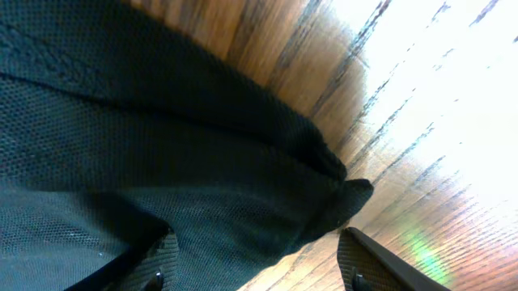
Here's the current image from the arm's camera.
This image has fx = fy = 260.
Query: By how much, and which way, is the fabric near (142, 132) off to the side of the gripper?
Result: 0.026 metres left
